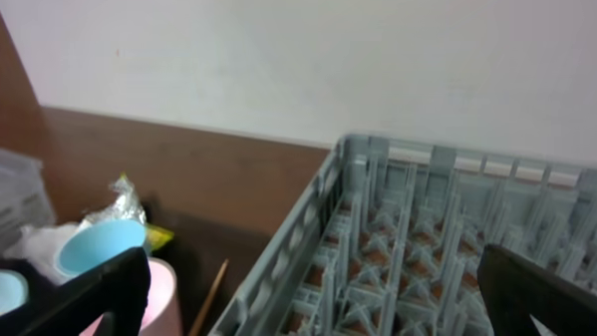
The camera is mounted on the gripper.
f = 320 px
would moving the gripper left put more distance between it and the bowl at x=17, y=294? Reply YES or NO.
Answer:
NO
If the robot picked up the blue cup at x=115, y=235, which horizontal direction would it need to carry it to reach the bowl at x=17, y=294?
Answer:
left
The bowl at x=17, y=294 remains still. In the picture, must the blue cup travel down or up to get to it?
Answer:
down
